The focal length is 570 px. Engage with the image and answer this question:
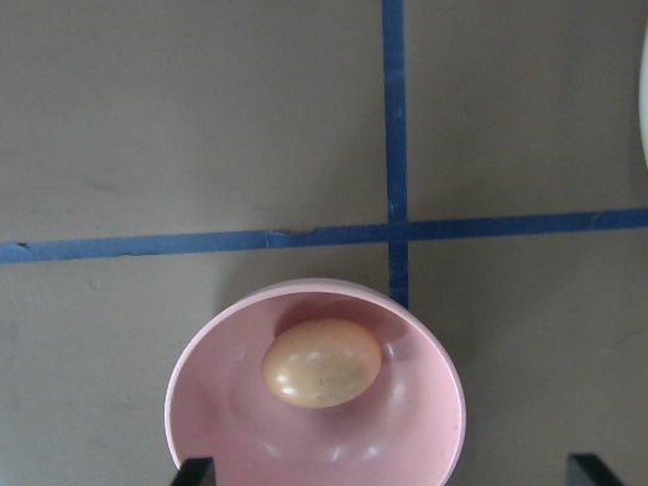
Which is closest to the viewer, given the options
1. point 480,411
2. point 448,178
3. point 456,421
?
point 456,421

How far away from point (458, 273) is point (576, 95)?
0.101 meters

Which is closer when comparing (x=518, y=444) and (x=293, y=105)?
(x=293, y=105)

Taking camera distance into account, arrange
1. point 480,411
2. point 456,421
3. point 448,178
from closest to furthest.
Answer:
point 456,421 → point 448,178 → point 480,411

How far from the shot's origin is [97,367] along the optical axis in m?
0.309

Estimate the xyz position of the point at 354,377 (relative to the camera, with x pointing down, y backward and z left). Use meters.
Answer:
(0.064, -0.271, -0.014)

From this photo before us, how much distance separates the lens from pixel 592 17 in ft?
0.840

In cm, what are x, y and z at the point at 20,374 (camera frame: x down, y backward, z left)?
(7.1, -31.0, 16.3)

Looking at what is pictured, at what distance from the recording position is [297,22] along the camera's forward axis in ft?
0.853

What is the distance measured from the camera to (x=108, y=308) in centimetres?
29.9

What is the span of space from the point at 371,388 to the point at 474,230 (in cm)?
9.7

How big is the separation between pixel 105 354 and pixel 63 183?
9.2 centimetres

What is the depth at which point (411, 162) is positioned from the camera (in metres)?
0.275

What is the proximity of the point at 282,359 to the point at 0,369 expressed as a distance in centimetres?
15.9

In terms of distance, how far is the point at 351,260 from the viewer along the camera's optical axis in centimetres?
28.9

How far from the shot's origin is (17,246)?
29.1 centimetres

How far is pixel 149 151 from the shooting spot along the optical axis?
0.908ft

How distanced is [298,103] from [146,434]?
19.9cm

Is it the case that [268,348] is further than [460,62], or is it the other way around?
[268,348]

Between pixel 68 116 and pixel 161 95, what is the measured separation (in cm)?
4.5

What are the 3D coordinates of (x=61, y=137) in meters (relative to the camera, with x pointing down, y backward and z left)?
(-0.050, -0.276, 0.124)

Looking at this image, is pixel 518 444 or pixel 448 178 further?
pixel 518 444

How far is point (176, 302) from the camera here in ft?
0.976
